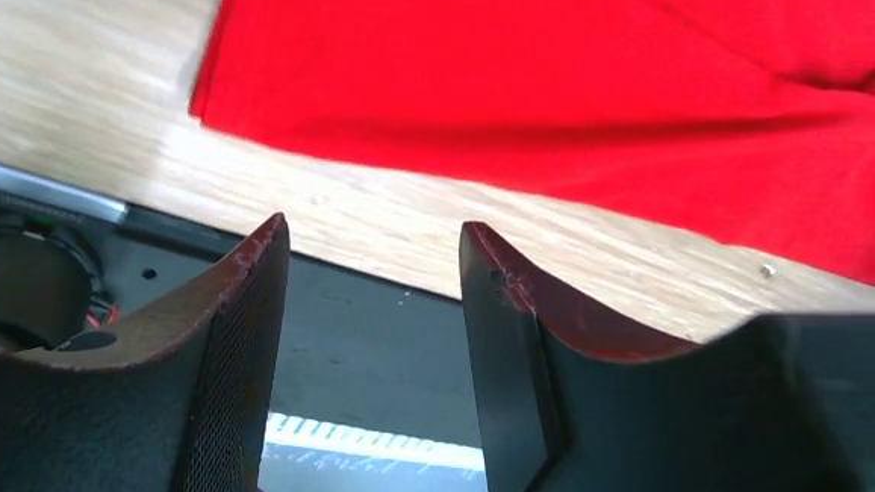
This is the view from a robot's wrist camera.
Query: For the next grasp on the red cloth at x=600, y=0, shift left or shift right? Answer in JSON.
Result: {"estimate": "right"}
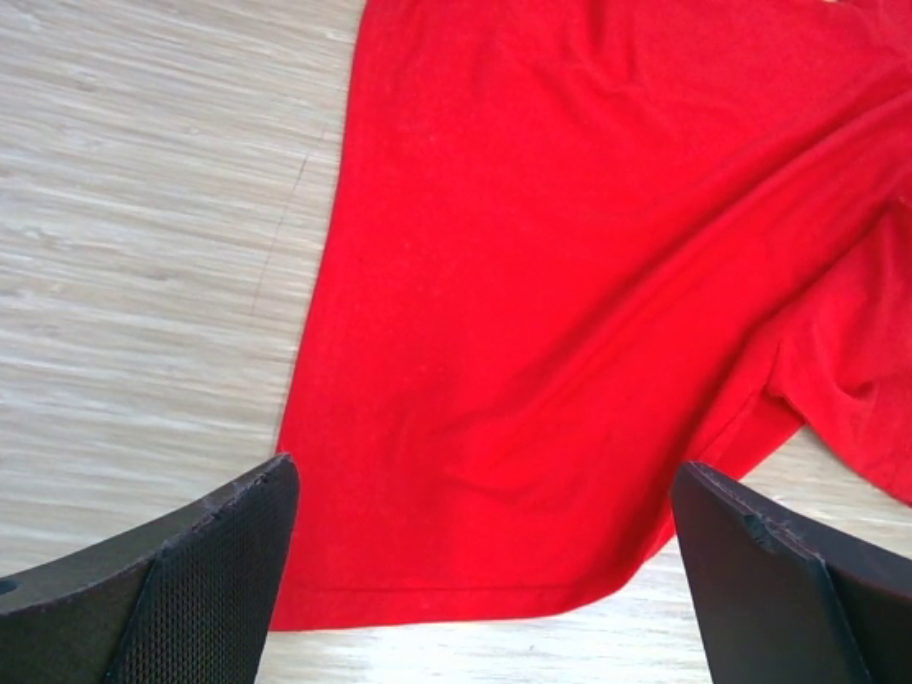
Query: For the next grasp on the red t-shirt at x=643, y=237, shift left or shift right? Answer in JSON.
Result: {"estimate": "right"}
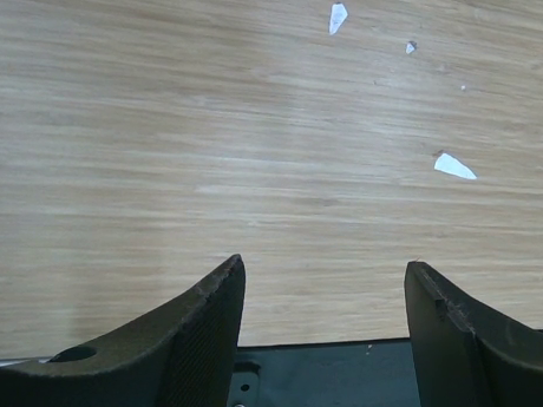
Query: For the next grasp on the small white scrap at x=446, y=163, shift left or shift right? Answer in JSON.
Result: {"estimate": "right"}
